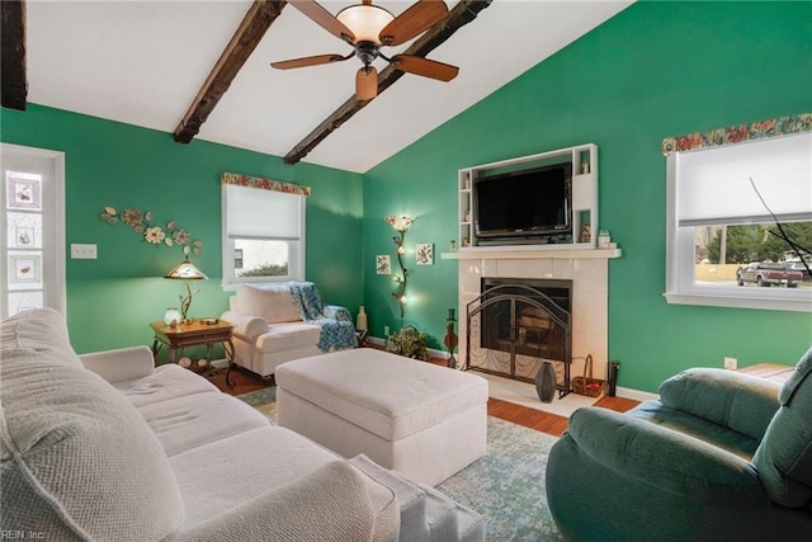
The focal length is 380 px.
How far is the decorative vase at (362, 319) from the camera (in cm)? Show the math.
Edge pixels: (361, 305), (361, 331)
Physical size ≈ 36.4 cm
Size in pixels = 331 − 305 = 26 px
Depth = focal length × physical size / size in pixels = 380 × 36.4 / 26 = 532.0 cm
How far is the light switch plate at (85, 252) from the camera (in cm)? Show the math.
Edge pixels: (70, 251), (97, 251)
Physical size ≈ 25.3 cm
Size in pixels = 97 − 70 = 27 px
Depth = focal length × physical size / size in pixels = 380 × 25.3 / 27 = 356.1 cm
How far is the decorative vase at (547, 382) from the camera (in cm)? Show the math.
Edge pixels: (546, 361), (546, 403)
Physical size ≈ 34.8 cm
Size in pixels = 403 − 361 = 42 px
Depth = focal length × physical size / size in pixels = 380 × 34.8 / 42 = 314.9 cm
